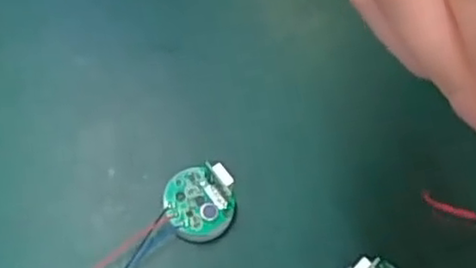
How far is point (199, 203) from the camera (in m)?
0.230
